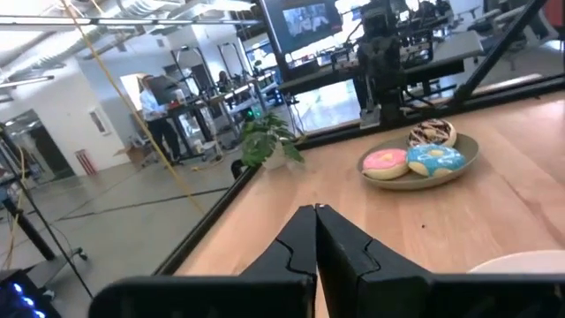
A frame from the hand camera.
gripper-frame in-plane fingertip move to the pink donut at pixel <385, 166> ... Right by 0.156 m and down by 0.114 m.
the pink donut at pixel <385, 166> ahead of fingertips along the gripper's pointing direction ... 0.349 m.
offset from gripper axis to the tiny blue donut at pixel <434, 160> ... Right by 0.217 m and down by 0.090 m.
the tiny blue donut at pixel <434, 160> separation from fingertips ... 0.392 m.
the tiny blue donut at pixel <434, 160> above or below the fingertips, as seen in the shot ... Above.
